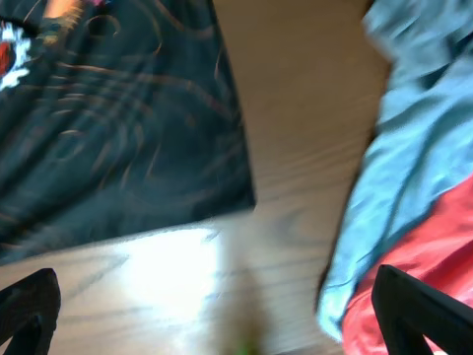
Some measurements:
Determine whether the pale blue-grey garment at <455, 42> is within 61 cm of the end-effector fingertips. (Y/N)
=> Y
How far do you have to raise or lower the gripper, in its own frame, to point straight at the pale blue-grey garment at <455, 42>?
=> up: 6.4 cm
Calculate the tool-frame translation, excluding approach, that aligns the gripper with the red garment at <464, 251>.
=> right: 23.1 cm, down: 11.4 cm
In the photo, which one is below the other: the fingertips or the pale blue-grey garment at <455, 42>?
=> the fingertips
